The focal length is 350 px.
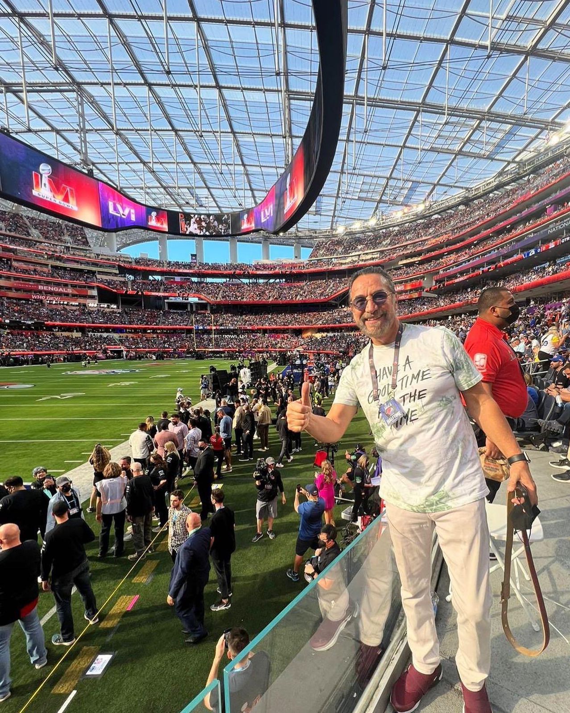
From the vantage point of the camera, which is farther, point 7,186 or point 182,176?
point 182,176

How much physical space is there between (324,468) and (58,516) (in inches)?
142

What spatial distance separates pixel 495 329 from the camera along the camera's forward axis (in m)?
2.54

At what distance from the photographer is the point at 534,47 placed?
744 inches

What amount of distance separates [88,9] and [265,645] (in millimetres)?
26862

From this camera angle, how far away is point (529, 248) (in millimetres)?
37188

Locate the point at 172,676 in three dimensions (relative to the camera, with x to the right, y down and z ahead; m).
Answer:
(-1.09, 3.11, 3.39)

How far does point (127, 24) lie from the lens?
18.6 metres

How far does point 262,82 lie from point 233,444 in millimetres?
23728

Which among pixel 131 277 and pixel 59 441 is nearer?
pixel 59 441

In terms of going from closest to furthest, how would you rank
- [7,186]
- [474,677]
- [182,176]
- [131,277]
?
[474,677] → [7,186] → [182,176] → [131,277]

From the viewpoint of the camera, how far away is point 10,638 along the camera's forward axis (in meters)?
3.44

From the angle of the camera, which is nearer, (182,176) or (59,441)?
(59,441)

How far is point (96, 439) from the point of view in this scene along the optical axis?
11.9 meters

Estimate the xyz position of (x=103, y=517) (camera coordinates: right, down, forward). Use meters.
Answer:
(-2.79, 2.48, 5.35)

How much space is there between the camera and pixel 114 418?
48.8 feet

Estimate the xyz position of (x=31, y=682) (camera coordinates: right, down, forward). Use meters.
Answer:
(-2.47, 3.19, 3.40)

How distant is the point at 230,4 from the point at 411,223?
5601 cm

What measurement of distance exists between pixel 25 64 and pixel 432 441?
32439mm

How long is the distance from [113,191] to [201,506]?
2305 cm

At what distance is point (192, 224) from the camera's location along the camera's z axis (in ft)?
102

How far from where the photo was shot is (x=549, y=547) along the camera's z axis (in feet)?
9.93

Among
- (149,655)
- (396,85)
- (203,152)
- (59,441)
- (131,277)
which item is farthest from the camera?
(131,277)
